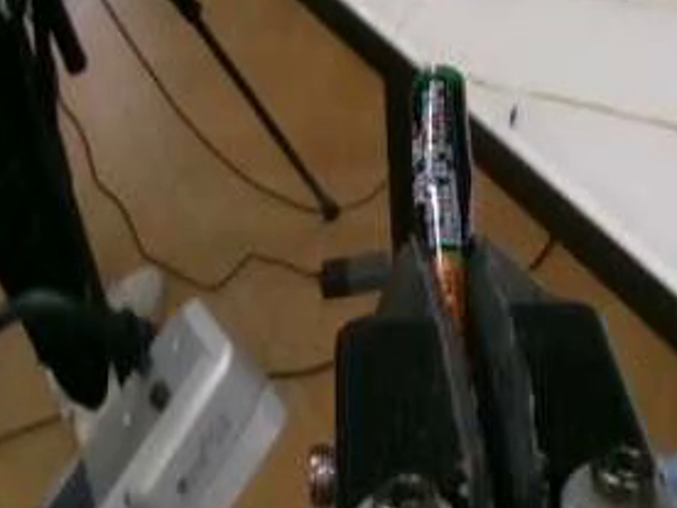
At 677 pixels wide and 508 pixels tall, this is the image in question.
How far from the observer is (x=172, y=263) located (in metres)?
1.658

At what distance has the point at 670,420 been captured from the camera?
1.184 metres

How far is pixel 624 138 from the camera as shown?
1.165 feet

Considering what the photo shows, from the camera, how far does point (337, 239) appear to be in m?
1.578

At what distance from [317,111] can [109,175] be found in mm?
510

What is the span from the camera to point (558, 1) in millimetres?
437

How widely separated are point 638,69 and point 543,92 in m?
0.045

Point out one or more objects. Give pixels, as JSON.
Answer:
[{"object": "thin green-and-orange wrapper", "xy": [440, 168]}]

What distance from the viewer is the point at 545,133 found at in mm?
373

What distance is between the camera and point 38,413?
148.0 centimetres

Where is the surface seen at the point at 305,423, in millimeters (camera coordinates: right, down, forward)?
(-54, 211, 1320)

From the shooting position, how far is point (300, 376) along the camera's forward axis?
4.584ft

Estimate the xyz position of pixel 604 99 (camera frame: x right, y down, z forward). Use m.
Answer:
(0.126, -0.055, 0.375)
